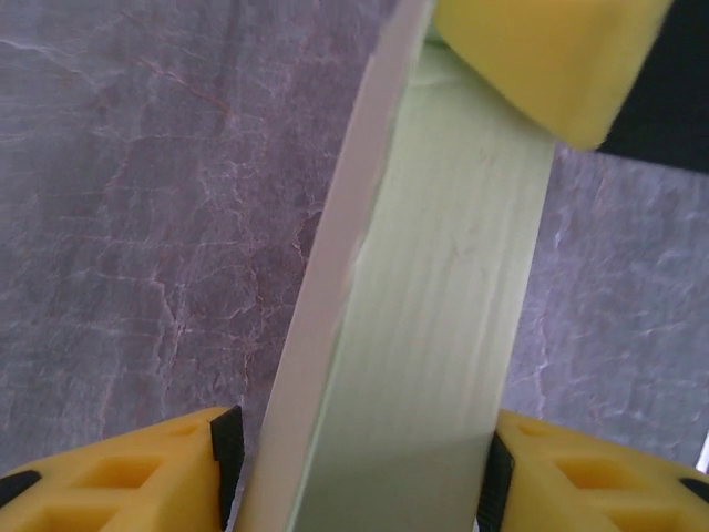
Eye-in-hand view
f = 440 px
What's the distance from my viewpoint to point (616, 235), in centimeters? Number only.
22.2
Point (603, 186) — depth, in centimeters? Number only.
22.2
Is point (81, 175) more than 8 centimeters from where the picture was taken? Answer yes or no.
Yes
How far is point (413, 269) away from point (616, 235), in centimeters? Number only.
19.5
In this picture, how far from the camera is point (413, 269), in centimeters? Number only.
7.5
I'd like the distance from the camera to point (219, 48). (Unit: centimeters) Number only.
18.5
